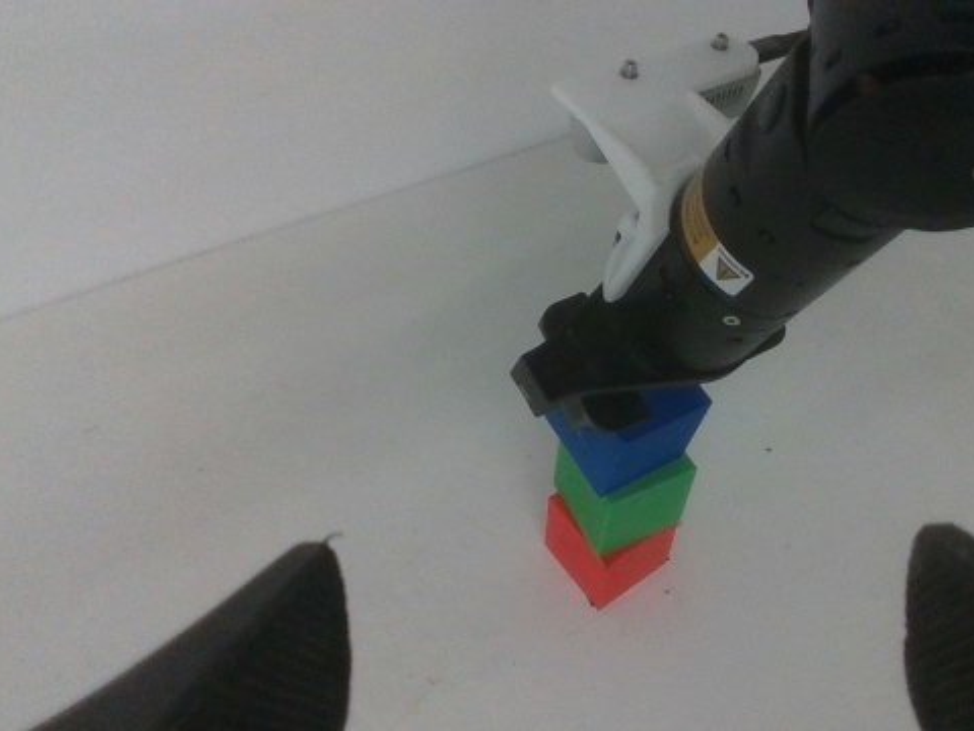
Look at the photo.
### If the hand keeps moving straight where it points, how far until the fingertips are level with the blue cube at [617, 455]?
Around 10.3 in to go.

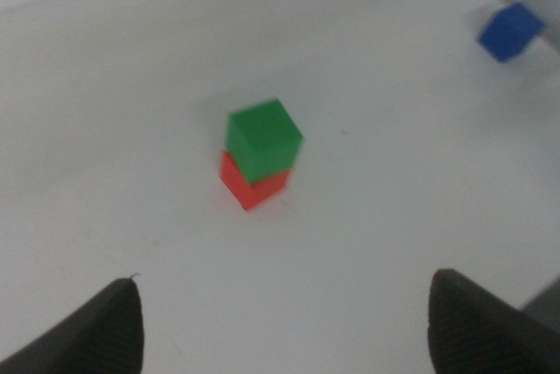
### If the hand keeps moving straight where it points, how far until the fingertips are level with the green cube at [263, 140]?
Around 11.3 in to go.

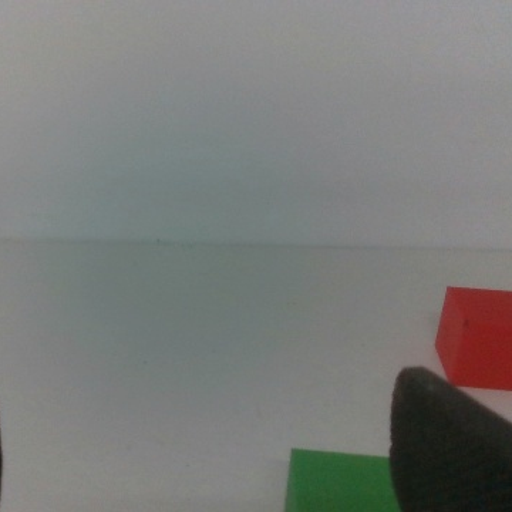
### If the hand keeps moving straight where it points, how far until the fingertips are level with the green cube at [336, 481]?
Around 5.5 in to go.

